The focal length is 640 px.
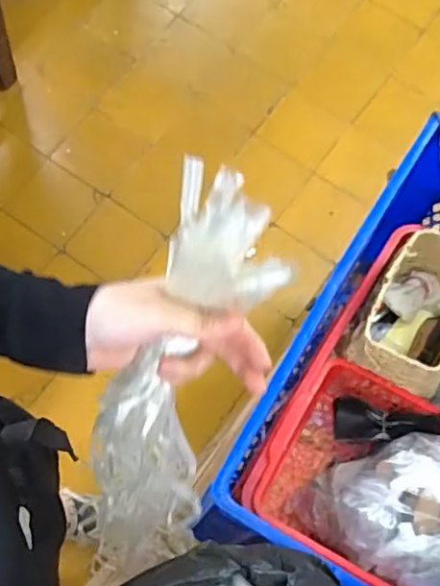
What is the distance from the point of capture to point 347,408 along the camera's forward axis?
3.589 ft

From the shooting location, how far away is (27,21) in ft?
6.061

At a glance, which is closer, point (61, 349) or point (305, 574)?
point (61, 349)

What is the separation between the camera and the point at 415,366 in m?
0.990

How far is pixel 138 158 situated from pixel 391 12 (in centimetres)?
80.4

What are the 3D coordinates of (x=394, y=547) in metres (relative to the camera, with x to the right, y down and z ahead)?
(0.248, 0.362, 0.896)

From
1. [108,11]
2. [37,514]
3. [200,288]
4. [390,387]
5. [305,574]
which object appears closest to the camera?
[200,288]

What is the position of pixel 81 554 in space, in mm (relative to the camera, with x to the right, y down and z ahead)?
(-301, 571, 1304)

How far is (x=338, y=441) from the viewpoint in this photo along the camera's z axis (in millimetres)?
1079

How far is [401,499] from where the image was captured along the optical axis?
3.017 ft

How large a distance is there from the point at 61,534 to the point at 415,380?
25.96 inches

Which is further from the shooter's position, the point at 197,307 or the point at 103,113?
the point at 103,113

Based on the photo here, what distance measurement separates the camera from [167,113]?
69.98 inches

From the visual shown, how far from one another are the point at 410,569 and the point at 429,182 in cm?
69.9

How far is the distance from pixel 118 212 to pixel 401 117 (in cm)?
79.5

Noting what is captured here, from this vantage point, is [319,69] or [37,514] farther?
[319,69]

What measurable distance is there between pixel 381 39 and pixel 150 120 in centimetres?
65.7

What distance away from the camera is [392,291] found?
1.134 meters

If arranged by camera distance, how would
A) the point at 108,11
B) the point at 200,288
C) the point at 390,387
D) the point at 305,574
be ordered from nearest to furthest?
the point at 200,288, the point at 305,574, the point at 390,387, the point at 108,11

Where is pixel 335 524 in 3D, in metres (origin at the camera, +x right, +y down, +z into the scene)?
(0.177, 0.353, 0.957)

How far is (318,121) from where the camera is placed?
5.985 ft

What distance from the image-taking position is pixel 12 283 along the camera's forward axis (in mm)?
414

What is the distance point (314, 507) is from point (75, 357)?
0.689 m
